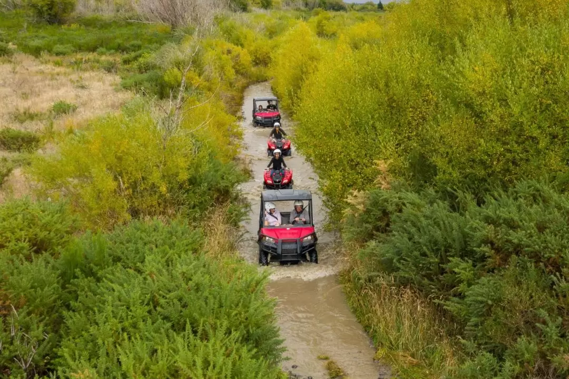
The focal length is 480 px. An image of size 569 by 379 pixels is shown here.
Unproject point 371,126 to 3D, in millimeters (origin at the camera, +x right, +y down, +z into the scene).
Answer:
(2220, -1596, 12109)

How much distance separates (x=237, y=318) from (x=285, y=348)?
954 millimetres

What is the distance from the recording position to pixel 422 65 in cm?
1224

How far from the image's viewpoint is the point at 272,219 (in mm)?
12352

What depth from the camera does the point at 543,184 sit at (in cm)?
822

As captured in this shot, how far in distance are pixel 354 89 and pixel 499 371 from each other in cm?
811

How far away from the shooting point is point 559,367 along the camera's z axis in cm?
617

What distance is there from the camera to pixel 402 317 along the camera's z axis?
8812 mm

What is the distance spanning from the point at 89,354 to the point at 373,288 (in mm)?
6162

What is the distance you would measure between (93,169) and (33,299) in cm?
486

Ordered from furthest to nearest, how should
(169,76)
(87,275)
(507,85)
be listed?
(169,76), (507,85), (87,275)

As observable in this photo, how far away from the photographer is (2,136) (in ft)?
61.6

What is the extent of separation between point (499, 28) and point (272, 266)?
7.71 meters

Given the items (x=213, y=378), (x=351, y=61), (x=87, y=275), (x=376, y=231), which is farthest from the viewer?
(x=351, y=61)

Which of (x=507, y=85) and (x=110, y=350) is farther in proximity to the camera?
(x=507, y=85)

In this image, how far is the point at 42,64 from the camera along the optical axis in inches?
1431

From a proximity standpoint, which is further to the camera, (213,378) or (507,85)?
(507,85)

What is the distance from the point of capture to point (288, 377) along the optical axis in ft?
25.4

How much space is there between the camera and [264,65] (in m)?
45.6

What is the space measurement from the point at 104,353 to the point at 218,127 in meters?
13.9

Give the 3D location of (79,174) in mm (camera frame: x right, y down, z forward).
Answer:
(-4790, -344, 11102)

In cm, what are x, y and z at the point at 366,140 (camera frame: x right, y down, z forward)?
(207, -124, 1202)

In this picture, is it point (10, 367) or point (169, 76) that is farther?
point (169, 76)
